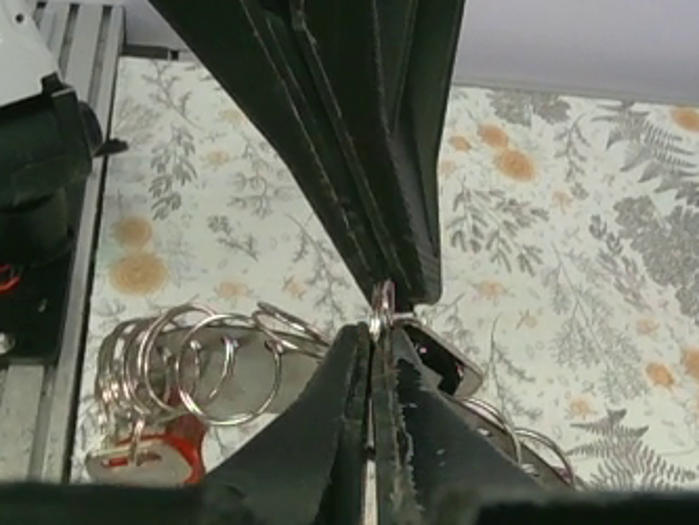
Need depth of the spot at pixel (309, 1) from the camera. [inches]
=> 5.4
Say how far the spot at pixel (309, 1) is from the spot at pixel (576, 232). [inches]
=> 24.0
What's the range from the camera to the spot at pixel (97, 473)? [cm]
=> 49.1
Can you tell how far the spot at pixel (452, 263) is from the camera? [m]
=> 0.661
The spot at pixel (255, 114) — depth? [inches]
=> 5.9
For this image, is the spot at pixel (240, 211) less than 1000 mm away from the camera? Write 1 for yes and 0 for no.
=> 1
